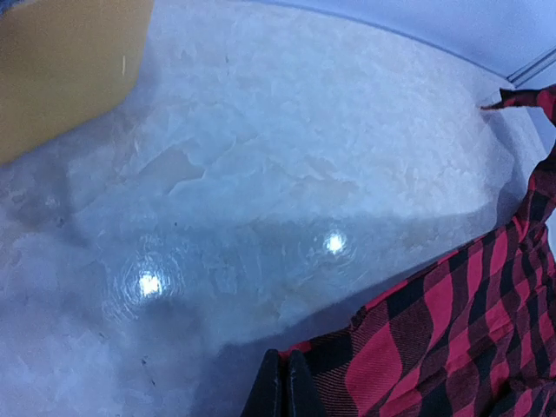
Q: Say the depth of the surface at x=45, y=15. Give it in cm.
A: 7.8 centimetres
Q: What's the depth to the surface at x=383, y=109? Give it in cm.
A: 28.9 centimetres
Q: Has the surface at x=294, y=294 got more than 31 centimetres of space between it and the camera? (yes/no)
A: no
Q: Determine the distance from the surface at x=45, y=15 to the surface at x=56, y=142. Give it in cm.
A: 10.8 centimetres
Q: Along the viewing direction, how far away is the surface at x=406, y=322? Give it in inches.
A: 6.9 inches
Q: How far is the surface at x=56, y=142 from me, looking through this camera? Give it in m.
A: 0.164 metres
